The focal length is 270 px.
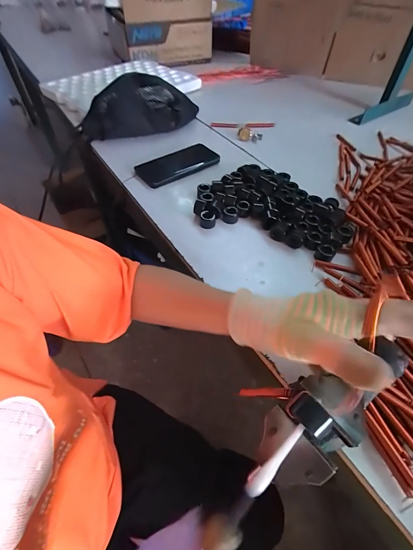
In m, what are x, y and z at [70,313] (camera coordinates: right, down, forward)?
(-0.140, 0.039, 0.280)

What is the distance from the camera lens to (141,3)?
0.92 m

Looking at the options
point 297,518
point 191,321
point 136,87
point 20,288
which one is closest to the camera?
point 20,288

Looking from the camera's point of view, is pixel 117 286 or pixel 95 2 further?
pixel 95 2

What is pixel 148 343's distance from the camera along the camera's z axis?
3.557 ft

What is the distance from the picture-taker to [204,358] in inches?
41.20

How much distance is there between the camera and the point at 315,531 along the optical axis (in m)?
0.75

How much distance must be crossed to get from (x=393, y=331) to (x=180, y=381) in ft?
3.08

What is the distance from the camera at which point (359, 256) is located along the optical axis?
0.39 meters

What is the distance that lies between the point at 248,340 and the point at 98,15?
2796mm

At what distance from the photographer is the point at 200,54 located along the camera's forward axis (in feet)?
3.56

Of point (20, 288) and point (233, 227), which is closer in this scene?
point (20, 288)

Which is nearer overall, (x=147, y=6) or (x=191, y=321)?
(x=191, y=321)

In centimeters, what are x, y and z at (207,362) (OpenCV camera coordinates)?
(0.5, 33.5, 104.0)

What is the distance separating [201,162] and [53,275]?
409 mm

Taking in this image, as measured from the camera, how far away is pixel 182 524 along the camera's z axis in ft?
0.62

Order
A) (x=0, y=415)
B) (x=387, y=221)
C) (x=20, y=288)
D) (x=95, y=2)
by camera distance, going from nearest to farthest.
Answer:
1. (x=0, y=415)
2. (x=20, y=288)
3. (x=387, y=221)
4. (x=95, y=2)

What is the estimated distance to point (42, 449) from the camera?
0.21m

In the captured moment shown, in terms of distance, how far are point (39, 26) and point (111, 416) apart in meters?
2.02

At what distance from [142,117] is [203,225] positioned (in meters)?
0.36

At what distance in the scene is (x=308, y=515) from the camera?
2.523 ft

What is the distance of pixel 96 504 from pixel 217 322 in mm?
256

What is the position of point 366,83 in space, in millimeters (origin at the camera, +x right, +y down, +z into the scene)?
(523, -626, 887)
